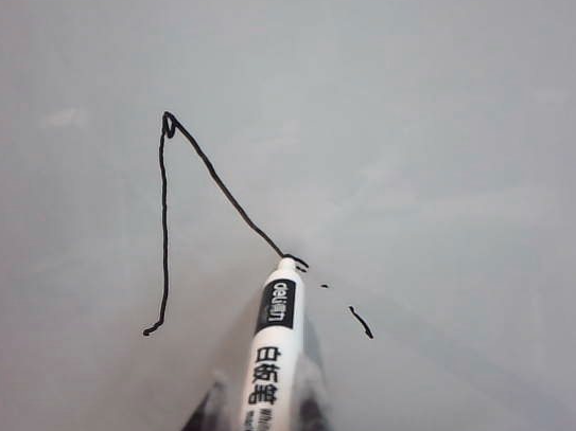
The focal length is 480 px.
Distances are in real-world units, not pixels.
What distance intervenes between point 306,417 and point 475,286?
104 millimetres

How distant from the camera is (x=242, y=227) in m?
0.194

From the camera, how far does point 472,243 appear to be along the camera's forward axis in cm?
16.7

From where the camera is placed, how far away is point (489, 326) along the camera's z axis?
0.576 feet

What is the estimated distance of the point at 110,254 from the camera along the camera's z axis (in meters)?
0.222

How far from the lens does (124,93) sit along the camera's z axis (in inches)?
7.30

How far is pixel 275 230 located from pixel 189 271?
4.8 centimetres

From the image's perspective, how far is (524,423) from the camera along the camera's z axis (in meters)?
0.188

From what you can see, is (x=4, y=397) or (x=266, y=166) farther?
(x=4, y=397)

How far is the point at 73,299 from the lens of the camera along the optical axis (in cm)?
24.2

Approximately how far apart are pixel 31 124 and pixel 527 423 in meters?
0.233

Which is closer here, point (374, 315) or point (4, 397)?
point (374, 315)

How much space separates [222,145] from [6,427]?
0.230m

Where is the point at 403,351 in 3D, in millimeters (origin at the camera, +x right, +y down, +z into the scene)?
(46, 54, 193)

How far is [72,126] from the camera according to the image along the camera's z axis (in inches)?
7.82

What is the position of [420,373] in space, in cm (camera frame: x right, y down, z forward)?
(5.3, 6.4, 19.5)
